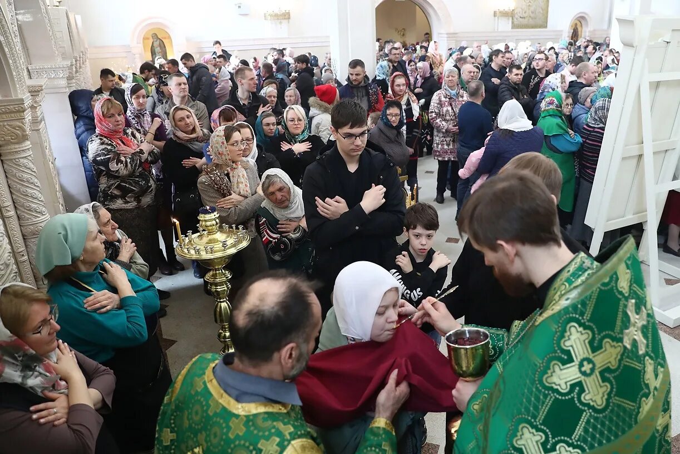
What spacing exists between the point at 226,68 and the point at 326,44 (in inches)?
388

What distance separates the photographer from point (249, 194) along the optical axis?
356 cm

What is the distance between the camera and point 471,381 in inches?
53.7

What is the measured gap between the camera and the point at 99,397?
1838 mm

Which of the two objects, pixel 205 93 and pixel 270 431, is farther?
pixel 205 93

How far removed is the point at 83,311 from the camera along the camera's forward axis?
197 cm

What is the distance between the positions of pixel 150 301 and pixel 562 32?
22.5m

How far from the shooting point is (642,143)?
3.32 m

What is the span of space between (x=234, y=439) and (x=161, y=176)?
3924 millimetres

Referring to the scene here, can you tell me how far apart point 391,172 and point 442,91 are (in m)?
3.72

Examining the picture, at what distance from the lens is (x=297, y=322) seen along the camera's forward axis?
1174 mm

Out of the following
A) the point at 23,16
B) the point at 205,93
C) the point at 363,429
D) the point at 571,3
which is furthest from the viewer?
the point at 571,3

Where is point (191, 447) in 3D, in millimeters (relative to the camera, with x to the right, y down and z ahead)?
(-372, 553, 1189)

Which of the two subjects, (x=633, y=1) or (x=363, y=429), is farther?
(x=633, y=1)

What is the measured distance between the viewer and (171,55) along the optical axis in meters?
18.8

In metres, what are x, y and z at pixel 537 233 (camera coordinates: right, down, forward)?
(0.47, 0.02, 1.12)

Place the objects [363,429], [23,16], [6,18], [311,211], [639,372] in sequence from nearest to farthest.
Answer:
[639,372] → [363,429] → [311,211] → [6,18] → [23,16]

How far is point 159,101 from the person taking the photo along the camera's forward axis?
6031 millimetres

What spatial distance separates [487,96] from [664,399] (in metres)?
6.69

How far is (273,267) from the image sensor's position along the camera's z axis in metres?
3.27

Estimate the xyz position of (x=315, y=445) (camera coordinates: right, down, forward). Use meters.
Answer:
(-0.06, 0.51, 1.11)

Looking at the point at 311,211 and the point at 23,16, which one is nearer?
the point at 311,211

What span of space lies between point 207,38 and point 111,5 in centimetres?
352
